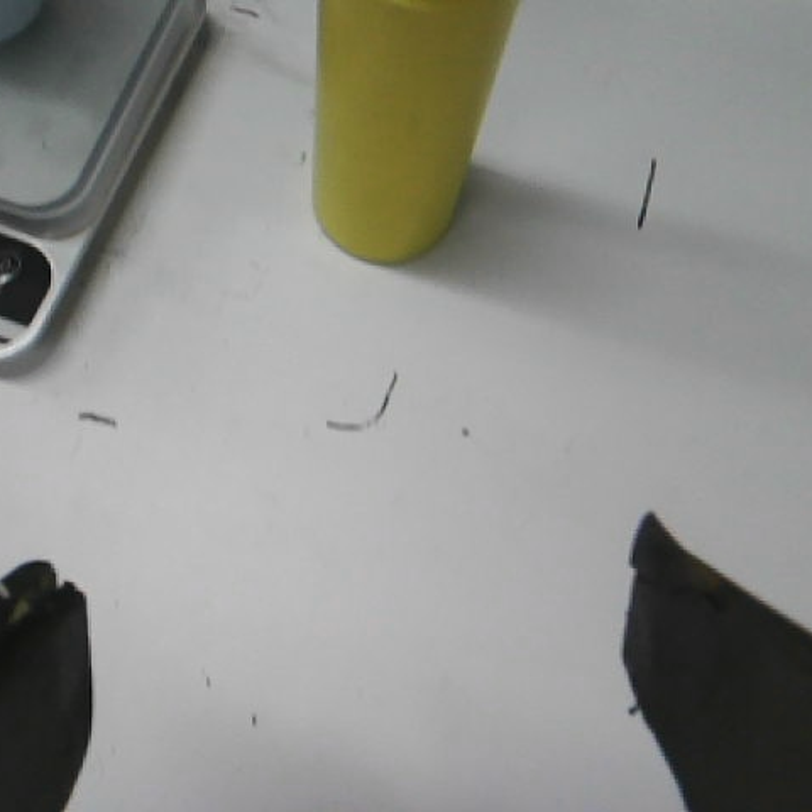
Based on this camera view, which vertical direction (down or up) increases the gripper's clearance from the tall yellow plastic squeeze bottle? Down
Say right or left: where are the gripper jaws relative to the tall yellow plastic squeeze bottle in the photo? Left
